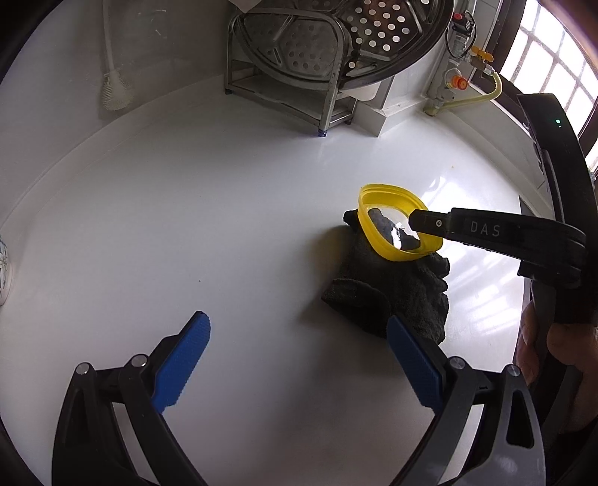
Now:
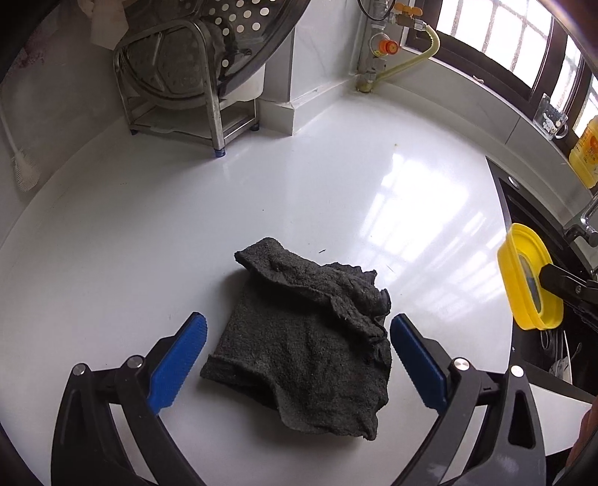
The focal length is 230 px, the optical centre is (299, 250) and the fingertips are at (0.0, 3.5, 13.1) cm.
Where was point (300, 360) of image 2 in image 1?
[399, 291]
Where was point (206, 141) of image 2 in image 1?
[313, 120]
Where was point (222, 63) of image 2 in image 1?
[348, 64]
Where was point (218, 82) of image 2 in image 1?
[341, 77]
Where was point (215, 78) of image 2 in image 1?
[340, 74]
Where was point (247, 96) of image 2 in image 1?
[361, 96]
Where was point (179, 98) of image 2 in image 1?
[296, 77]
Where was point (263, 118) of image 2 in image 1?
[356, 116]
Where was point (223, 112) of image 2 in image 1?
[336, 102]
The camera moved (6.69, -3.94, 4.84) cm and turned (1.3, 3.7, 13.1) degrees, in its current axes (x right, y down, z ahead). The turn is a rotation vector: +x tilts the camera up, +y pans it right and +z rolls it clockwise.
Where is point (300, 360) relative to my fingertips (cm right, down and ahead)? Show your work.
In image 1: (399, 291)
Lens distortion: too large to triangulate
Depth by eye: about 10.7 cm
Right of the camera: about 0.1 cm
Down from the camera: about 5.6 cm
From the fingertips = (right, down, depth) - fingertips = (0.1, 5.6, 10.7) - (0.0, 3.5, 13.1) = (0.1, 2.1, -2.4) cm
Between the fingers? maybe
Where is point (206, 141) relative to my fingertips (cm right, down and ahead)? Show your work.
In image 1: (313, 120)
Lens distortion: too large to triangulate
Depth by eye: about 22.5 cm
Right of the camera: about -10.6 cm
Down from the camera: about -12.5 cm
From the fingertips = (right, down, depth) - fingertips = (-10.6, -12.5, 22.5) - (0.0, 3.5, 13.1) = (-10.6, -16.0, 9.4) cm
Between the fingers? no
